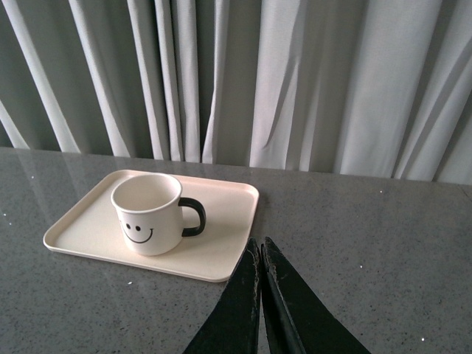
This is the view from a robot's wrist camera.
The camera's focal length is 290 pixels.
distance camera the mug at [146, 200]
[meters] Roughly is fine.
~0.45 m
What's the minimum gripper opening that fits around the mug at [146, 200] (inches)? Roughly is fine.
~4 in
